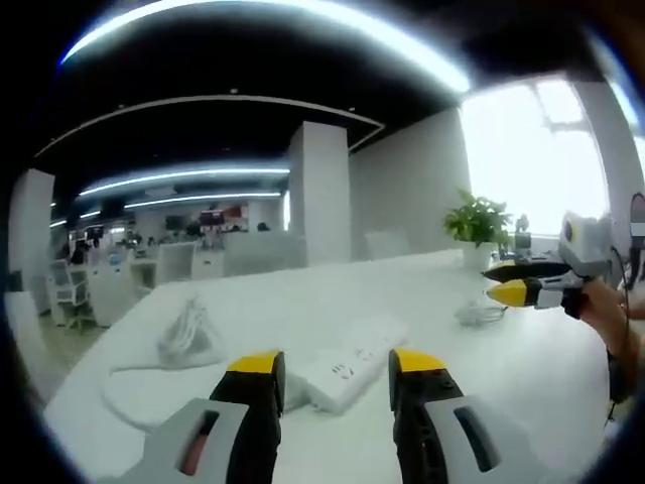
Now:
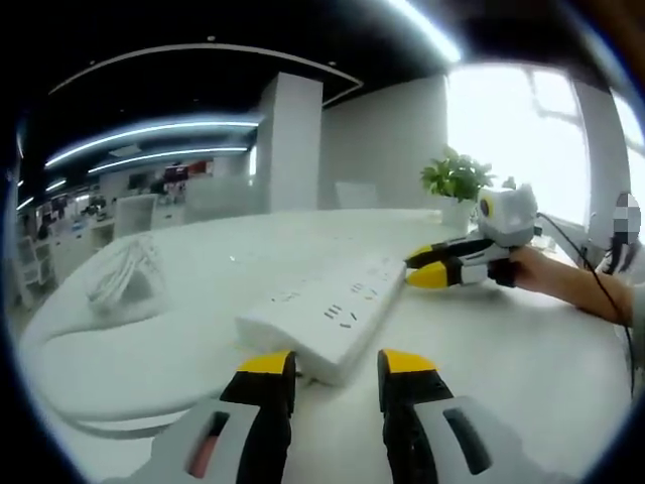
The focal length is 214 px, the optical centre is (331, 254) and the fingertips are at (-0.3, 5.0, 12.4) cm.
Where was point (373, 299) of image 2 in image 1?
[368, 361]
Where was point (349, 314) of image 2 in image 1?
[348, 370]
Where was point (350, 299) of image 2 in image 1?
[352, 357]
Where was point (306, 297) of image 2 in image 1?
[323, 355]
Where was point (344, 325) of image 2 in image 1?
[344, 377]
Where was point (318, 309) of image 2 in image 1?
[329, 366]
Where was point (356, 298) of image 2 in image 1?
[357, 359]
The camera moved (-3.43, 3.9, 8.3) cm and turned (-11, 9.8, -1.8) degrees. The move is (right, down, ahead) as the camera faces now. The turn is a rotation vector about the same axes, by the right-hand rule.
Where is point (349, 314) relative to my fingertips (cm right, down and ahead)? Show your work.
Match in image 1: (348, 370)
Lens distortion: large, but it has little effect on this depth
With the camera's turn undone = (348, 370) rotated by (11, -9.8, 1.8) degrees = (309, 321)
Disparity in x = 309 - 349 = -40 px
Pixels from centre = 309 - 331 = -22 px
Depth = (focal length * move right - pixels from centre * move ahead) / disparity = (214 * (-3.43) - (-22) * 8.3) / (-40) = (-734.02 - (-182.6)) / (-40) = -551.42 / (-40) = 13.8 cm
Right of the camera = (x - centre x) * depth / focal length = (349 - 331) * 13.8 / 214 = 1.2 cm
Down from the camera = (y - centre y) * depth / focal length = (314 - 254) * 13.8 / 214 = 3.9 cm
Offset = (right, down, depth) - fingertips = (1.2, 3.9, 13.8) - (-0.3, 5.0, 12.4) = (1.5, -1.1, 1.4) cm
Between the fingers? maybe
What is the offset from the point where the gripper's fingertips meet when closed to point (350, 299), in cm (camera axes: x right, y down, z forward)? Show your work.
Match in image 1: (352, 357)
Lens distortion: small
With the camera's turn undone = (352, 357) rotated by (11, -9.8, 1.8) degrees = (313, 310)
Disparity in x = 313 - 350 = -37 px
Pixels from centre = 313 - 331 = -18 px
Depth = (focal length * move right - pixels from centre * move ahead) / disparity = (214 * (-3.43) - (-18) * 8.3) / (-37) = (-734.02 - (-149.4)) / (-37) = -584.62 / (-37) = 15.8 cm
Right of the camera = (x - centre x) * depth / focal length = (350 - 331) * 15.8 / 214 = 1.4 cm
Down from the camera = (y - centre y) * depth / focal length = (299 - 254) * 15.8 / 214 = 3.3 cm
Offset = (right, down, depth) - fingertips = (1.4, 3.3, 15.8) - (-0.3, 5.0, 12.4) = (1.7, -1.7, 3.4) cm
Between the fingers? no
